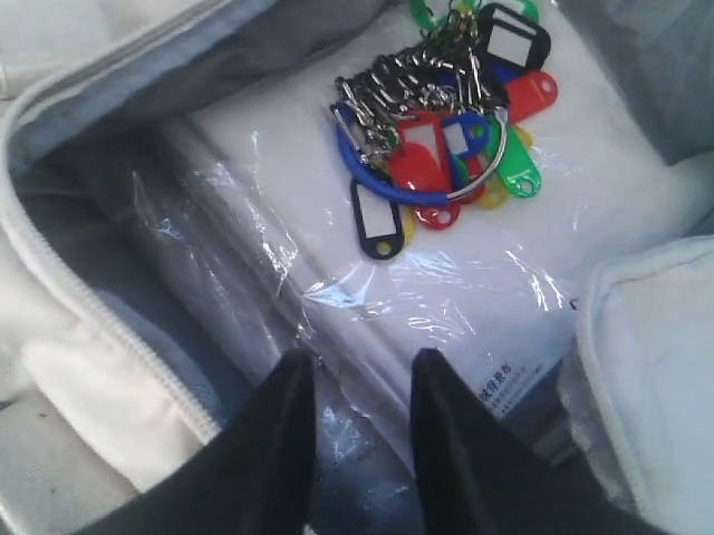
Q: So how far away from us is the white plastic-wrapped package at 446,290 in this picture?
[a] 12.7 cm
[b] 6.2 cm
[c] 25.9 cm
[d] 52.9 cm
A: c
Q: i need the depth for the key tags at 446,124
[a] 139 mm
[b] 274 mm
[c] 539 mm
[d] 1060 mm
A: b
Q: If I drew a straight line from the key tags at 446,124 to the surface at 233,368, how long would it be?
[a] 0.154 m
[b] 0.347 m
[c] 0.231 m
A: a
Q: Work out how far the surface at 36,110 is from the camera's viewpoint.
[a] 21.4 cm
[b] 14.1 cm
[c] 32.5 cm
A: b
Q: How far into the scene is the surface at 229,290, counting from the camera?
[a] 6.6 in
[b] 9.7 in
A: b
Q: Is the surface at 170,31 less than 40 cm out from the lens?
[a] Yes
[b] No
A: a
